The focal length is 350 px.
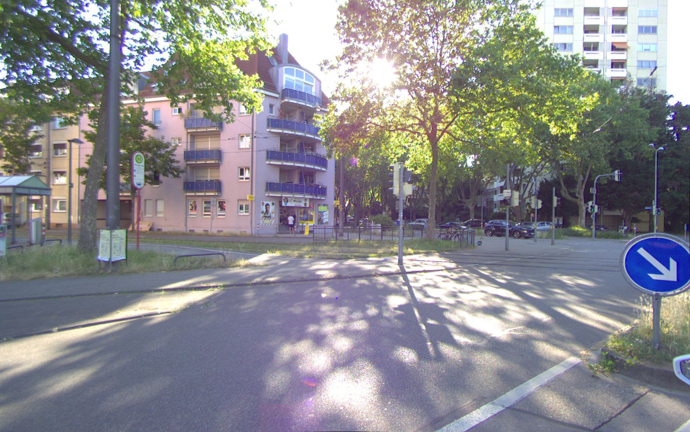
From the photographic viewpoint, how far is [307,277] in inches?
365

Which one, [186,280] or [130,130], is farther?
[130,130]

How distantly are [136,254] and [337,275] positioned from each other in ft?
24.3

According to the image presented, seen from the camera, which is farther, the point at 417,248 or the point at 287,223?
the point at 287,223

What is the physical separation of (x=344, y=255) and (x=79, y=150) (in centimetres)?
3536

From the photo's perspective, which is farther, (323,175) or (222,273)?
(323,175)

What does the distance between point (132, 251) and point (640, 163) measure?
5620 cm

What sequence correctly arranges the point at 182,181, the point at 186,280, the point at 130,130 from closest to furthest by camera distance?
the point at 186,280, the point at 130,130, the point at 182,181

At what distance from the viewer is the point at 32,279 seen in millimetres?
8545

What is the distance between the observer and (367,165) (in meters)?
41.9

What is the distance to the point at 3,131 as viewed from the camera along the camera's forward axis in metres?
38.1

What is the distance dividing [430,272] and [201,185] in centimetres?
2635

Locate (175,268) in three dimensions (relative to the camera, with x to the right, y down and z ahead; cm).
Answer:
(-518, 144, 1063)

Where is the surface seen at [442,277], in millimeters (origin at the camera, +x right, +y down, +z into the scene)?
(2588, 1518, 9601)

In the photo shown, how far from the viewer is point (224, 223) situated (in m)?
31.4

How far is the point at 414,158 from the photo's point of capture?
22.2 m

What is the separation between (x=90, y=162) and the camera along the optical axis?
1216cm

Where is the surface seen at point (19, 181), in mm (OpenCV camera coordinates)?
(-15241, -1636, 16445)

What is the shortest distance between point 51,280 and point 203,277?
342 cm

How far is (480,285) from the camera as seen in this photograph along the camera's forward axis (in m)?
8.43

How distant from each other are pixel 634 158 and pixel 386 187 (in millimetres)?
48718

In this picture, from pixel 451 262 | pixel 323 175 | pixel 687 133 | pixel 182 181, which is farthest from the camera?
pixel 687 133

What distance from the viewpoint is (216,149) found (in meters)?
31.1
